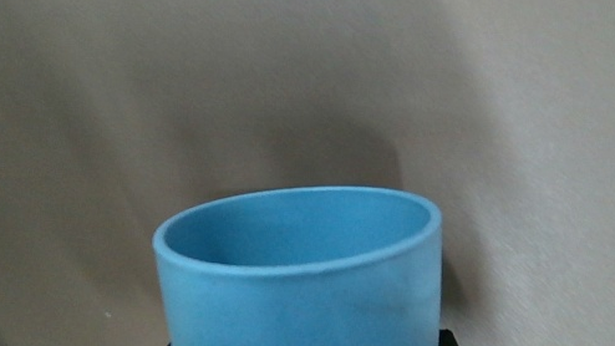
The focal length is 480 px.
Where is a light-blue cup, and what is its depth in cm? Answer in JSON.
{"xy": [300, 293], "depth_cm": 10.4}
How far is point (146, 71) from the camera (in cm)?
17.7
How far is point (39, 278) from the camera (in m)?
0.19
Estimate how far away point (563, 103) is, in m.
0.16
